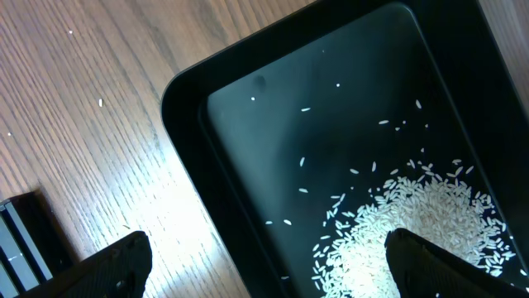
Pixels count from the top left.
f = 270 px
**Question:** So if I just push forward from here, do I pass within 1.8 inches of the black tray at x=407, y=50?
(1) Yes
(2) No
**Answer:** 2

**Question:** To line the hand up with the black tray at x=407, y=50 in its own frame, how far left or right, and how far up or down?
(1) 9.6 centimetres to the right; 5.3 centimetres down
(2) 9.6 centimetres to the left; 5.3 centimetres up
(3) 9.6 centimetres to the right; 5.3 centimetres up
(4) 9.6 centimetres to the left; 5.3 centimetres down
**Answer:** 3

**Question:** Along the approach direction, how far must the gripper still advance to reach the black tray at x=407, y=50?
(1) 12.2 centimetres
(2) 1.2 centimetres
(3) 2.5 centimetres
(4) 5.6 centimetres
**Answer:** 1

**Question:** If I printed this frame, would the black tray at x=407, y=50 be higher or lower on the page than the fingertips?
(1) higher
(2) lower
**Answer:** 1

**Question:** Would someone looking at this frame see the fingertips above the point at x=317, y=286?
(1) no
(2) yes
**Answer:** 2

